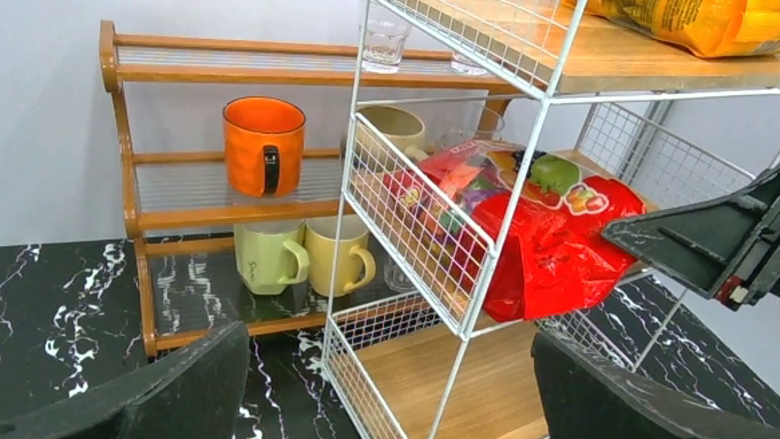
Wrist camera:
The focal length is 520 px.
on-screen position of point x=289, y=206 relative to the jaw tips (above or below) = above
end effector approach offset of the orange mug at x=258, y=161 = 34.9 cm
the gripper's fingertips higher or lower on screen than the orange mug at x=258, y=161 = lower
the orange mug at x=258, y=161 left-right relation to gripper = left
